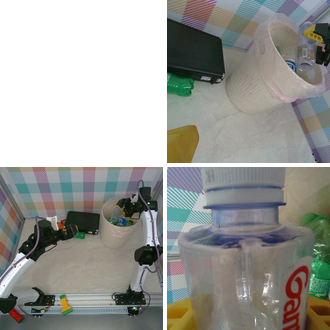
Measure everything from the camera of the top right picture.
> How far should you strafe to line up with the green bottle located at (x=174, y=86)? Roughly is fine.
25 cm left, roughly.
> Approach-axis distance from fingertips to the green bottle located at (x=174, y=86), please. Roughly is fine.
Close to 26 cm.
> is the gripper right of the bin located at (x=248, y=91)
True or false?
true
